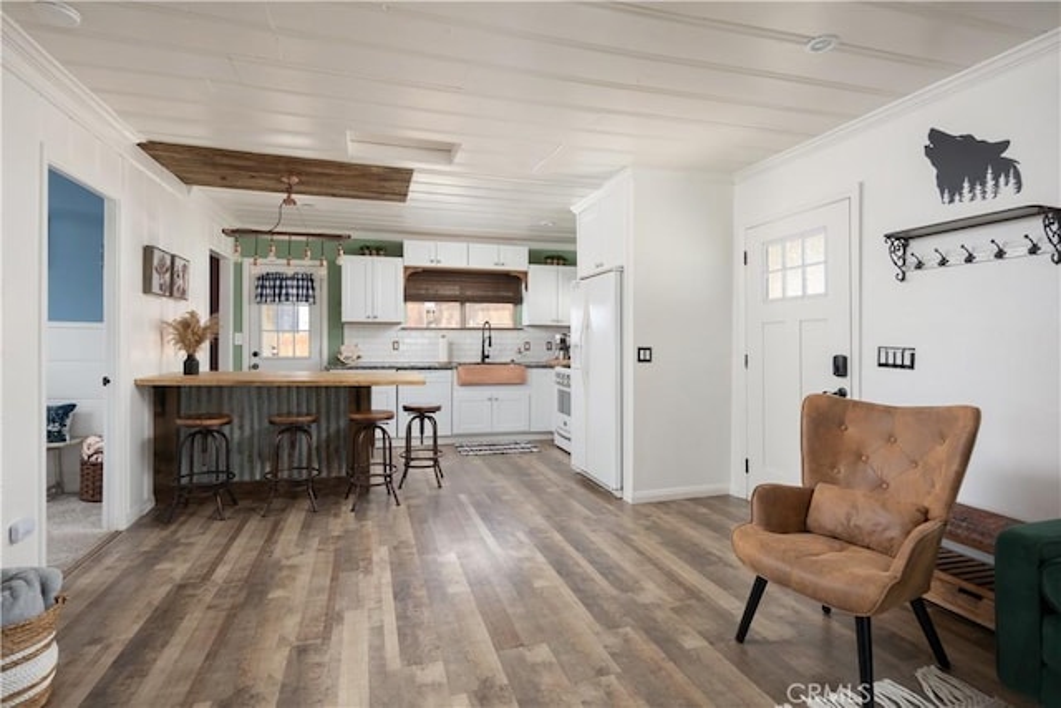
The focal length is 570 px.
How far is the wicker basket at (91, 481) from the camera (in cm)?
412.5
